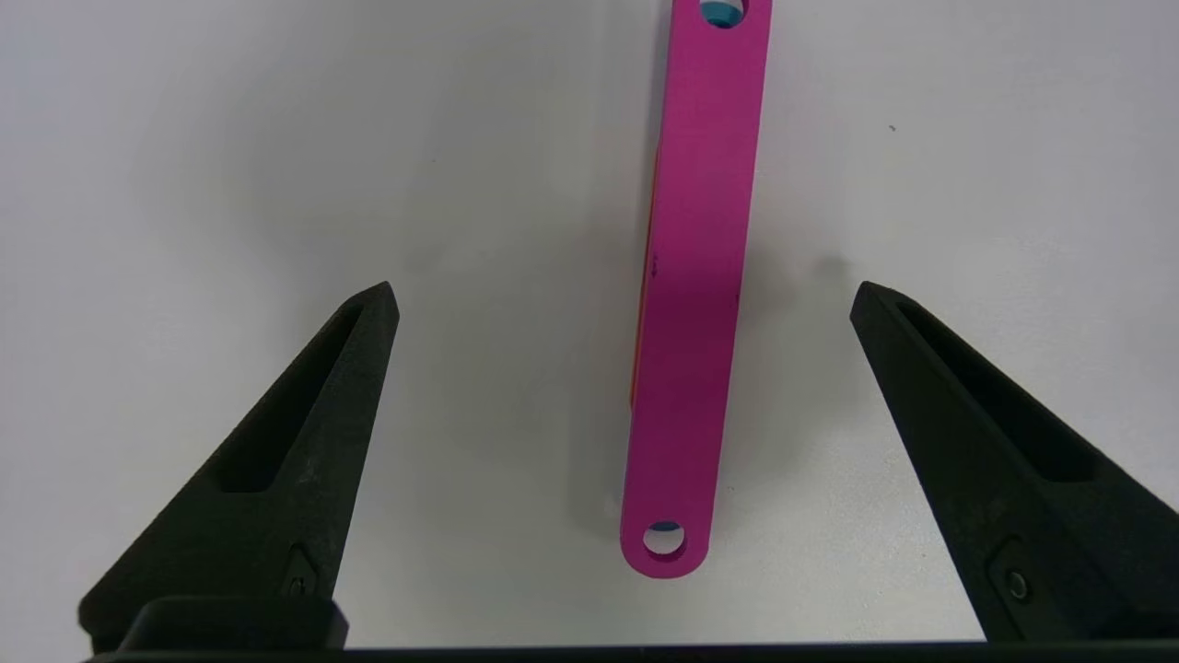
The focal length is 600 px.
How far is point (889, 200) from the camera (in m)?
0.136
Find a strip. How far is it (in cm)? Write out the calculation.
Pixel: (691, 304)
Opposite edges: (642, 281), (740, 292)
Size in the image = √((740 − 642)² + (292 − 281)²) = 99 px
True size ≈ 2.0 cm
Distance from the camera = focal length × true size ÷ size in the image = 600 × 2.0 ÷ 99 = 12.1 cm
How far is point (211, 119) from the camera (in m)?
0.137
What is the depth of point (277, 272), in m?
0.140
